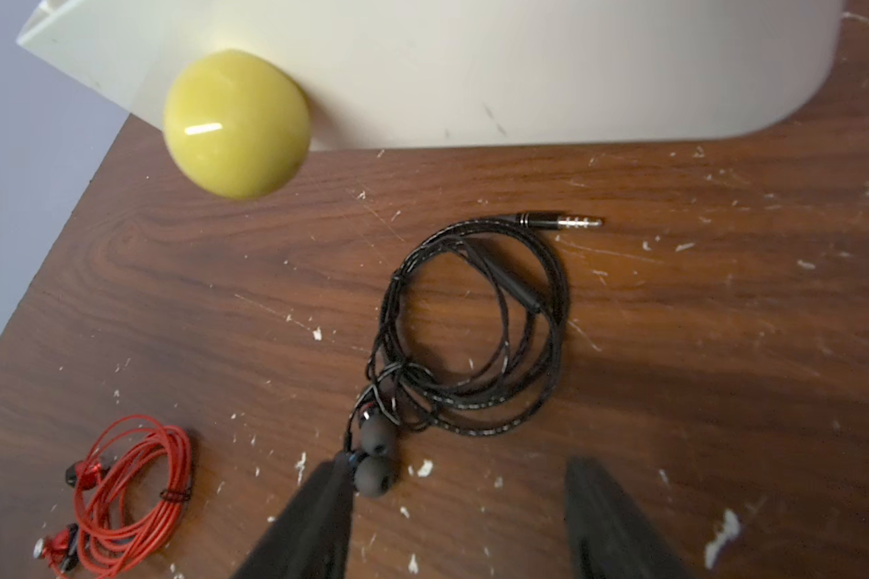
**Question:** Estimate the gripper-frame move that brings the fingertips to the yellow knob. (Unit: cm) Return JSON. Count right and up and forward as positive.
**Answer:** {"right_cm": -4.1, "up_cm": 6.6, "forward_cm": 2.5}

